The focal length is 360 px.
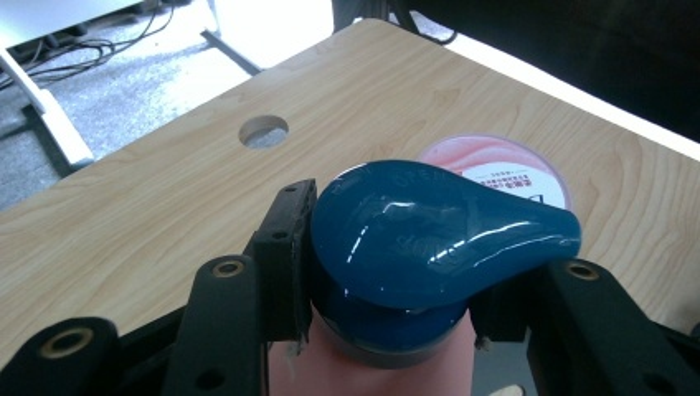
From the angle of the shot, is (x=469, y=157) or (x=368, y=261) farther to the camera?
(x=469, y=157)

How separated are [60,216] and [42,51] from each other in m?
1.789

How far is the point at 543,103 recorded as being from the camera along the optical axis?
37.8cm

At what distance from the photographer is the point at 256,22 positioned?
1.681 meters

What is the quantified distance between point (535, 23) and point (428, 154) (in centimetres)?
114.2

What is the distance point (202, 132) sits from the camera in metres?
0.363

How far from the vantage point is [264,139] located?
357 mm

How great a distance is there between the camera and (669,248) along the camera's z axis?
27.1 centimetres

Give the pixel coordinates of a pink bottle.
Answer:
(372, 368)

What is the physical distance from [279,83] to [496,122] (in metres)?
0.240

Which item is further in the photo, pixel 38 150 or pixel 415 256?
pixel 38 150

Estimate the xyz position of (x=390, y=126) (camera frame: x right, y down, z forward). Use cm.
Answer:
(4.0, -7.3, 36.1)

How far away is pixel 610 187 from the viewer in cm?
30.7

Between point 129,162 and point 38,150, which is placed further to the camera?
point 38,150

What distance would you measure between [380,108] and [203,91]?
1.239m

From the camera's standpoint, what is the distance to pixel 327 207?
8.3 cm

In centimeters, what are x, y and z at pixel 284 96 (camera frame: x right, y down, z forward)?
(-7.2, -11.3, 39.6)

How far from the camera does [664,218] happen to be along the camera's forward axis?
0.287m
